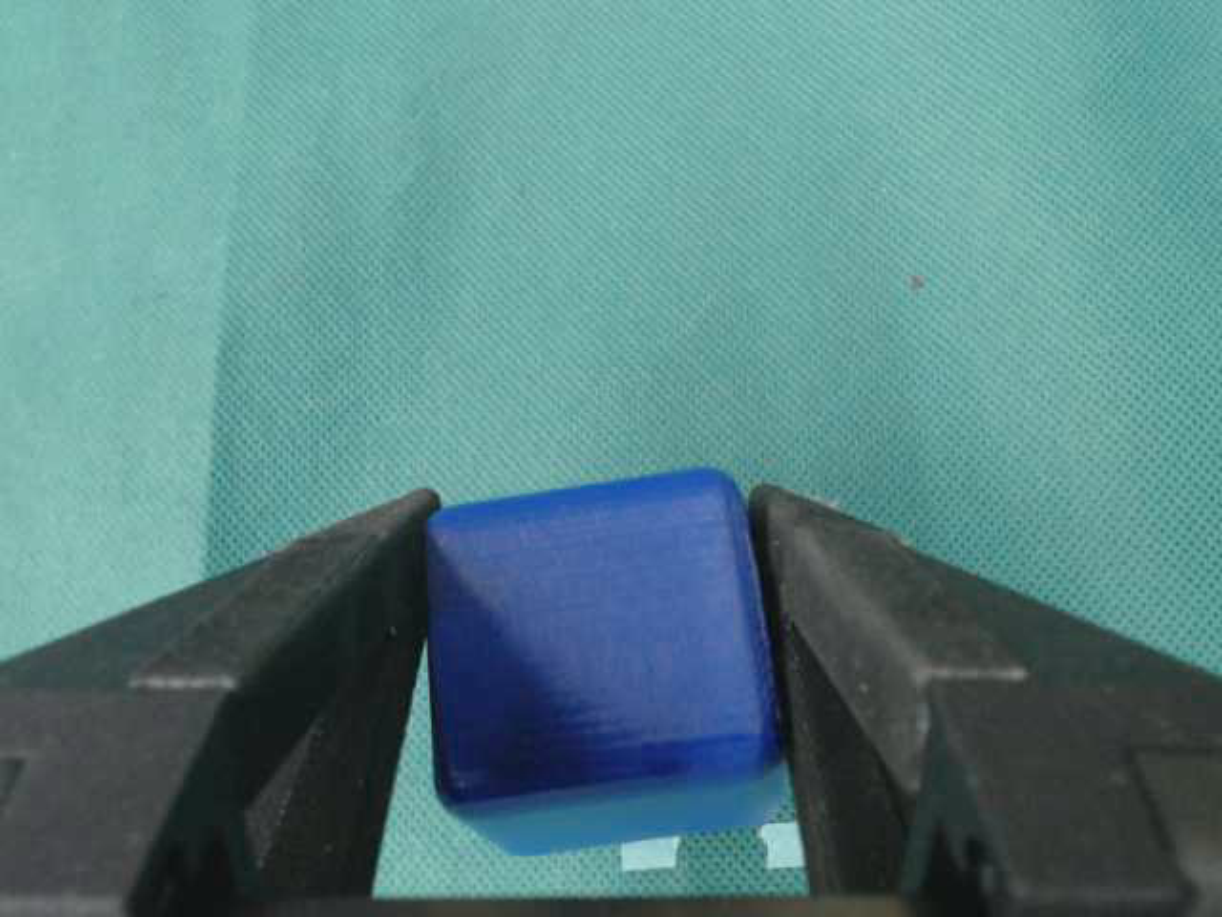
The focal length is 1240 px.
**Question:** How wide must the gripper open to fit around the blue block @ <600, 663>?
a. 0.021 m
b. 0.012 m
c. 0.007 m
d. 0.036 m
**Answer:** d

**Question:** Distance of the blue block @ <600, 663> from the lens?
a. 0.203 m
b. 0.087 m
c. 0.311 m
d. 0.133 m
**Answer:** d

